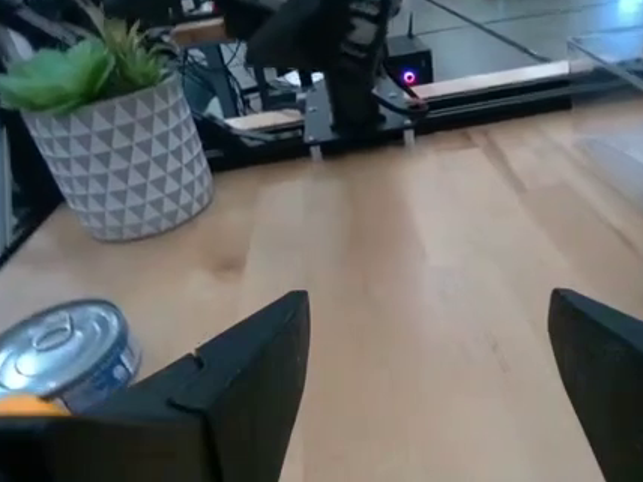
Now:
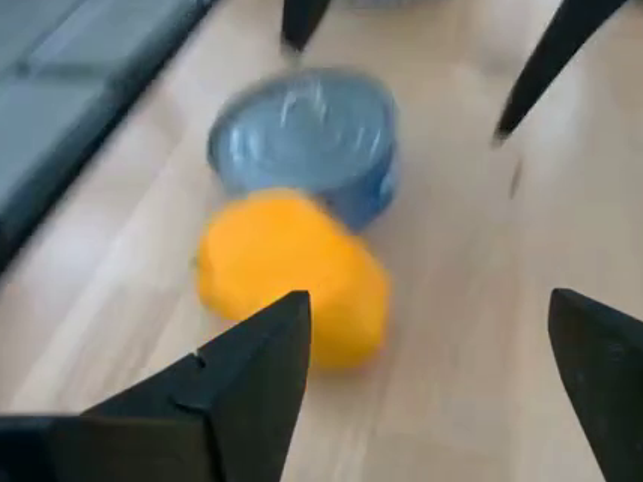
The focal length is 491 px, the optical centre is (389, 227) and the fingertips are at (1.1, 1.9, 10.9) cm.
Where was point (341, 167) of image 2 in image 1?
[76, 366]
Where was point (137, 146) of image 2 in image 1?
out of view
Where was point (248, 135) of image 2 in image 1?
[0, 365]
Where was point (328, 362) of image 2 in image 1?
out of view
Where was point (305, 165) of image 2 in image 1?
[48, 374]
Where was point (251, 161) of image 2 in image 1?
out of view
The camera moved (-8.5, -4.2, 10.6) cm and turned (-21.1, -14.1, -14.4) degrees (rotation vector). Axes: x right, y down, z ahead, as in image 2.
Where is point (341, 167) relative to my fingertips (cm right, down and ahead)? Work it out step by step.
In image 1: (76, 366)
Lens distortion: small
Corrected for the turn = (76, 366) rotated by (21.1, 14.1, 14.4) degrees = (227, 119)
Disparity in x = 227 - 341 = -114 px
Pixels from centre = 227 - 389 = -162 px
Depth = (focal length * move right - pixels from centre * move ahead) / disparity = (491 * (-8.5) - (-162) * 10.6) / (-114) = (-4173.5 - (-1717.2)) / (-114) = -2456.3 / (-114) = 21.5 cm
Right of the camera = (x - centre x) * depth / focal length = (341 - 389) * 21.5 / 491 = -2.1 cm
Down from the camera = (y - centre y) * depth / focal length = (167 - 227) * 21.5 / 491 = -2.6 cm
Offset = (right, down, depth) - fingertips = (-2.1, -2.6, 21.5) - (1.1, 1.9, 10.9) = (-3.2, -4.5, 10.6) cm
Between the fingers? no
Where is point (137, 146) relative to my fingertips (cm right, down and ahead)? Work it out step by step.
In image 1: out of view, so can't triangulate
Estimated depth ~ 27.8 cm
Right of the camera = (x - centre x) * depth / focal length = (137 - 389) * 27.8 / 491 = -14.3 cm
Down from the camera = (y - centre y) * depth / focal length = (146 - 227) * 27.8 / 491 = -4.6 cm
Offset = (right, down, depth) - fingertips = (-14.3, -4.6, 27.8) - (1.1, 1.9, 10.9) = (-15.4, -6.5, 16.9) cm
Between the fingers? no
